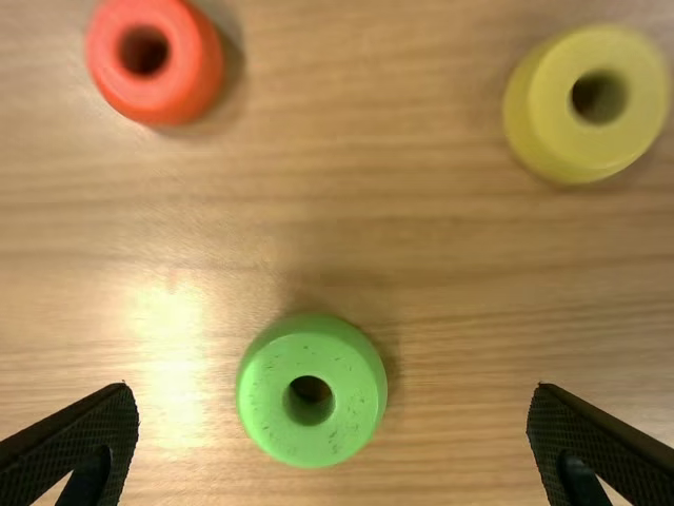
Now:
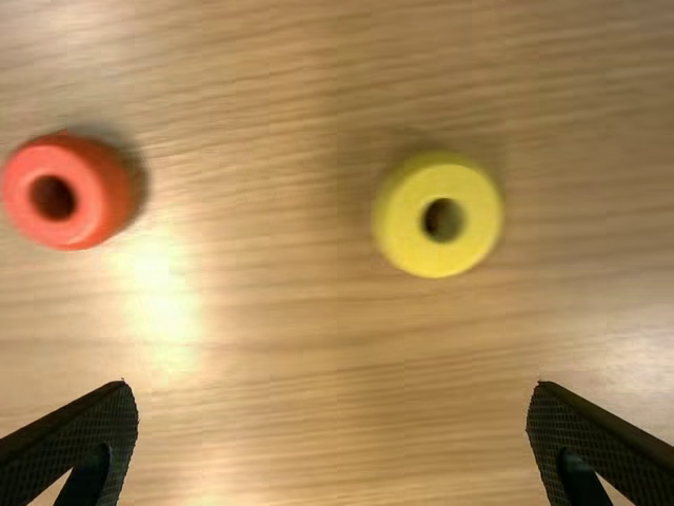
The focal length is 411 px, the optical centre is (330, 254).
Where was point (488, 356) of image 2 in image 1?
[637, 312]
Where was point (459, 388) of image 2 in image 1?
[599, 355]
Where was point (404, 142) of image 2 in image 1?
[541, 32]
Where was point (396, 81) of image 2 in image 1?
out of view
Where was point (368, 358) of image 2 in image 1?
[483, 304]
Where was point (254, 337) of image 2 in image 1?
[344, 265]
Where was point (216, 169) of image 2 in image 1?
[326, 52]
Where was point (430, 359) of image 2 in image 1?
[562, 311]
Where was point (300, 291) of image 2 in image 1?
[407, 206]
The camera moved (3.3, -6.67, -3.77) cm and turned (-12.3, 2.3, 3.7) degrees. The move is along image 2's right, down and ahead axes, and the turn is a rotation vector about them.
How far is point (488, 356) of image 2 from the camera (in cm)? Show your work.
Same point in image 1: (637, 312)
Lens distortion: small
Corrected for the turn = (637, 312) rotated by (12.3, -2.3, -3.7) degrees = (612, 204)
Parallax in y = 204 - 356 = -152 px
Pixels from centre = 204 - 254 = -50 px
Depth = (focal length * move down - pixels from centre * move ahead) / parallax = (411 * (-6.67) - (-50) * (-3.77)) / (-152) = (-2741.37 - 188.5) / (-152) = -2929.87 / (-152) = 19.3 cm
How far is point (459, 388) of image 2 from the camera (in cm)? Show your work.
Same point in image 1: (599, 355)
Lens distortion: small
Corrected for the turn = (599, 355) rotated by (12.3, -2.3, -3.7) degrees = (573, 247)
Parallax in y = 247 - 388 = -141 px
Pixels from centre = 247 - 254 = -7 px
Depth = (focal length * move down - pixels from centre * move ahead) / parallax = (411 * (-6.67) - (-7) * (-3.77)) / (-141) = (-2741.37 - 26.39) / (-141) = -2767.76 / (-141) = 19.6 cm
